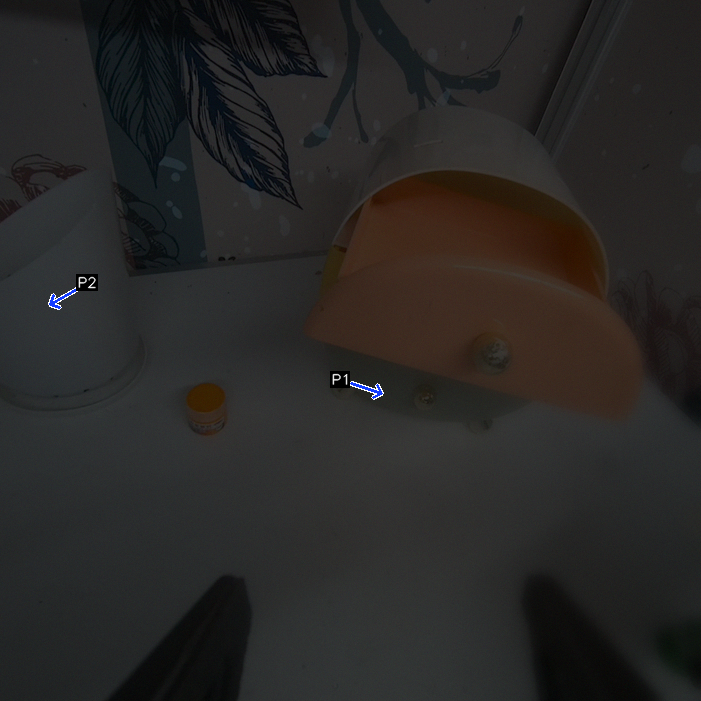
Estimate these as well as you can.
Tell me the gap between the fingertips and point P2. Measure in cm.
31.2
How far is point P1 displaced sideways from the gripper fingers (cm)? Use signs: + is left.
0.7
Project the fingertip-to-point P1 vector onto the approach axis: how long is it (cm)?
29.3
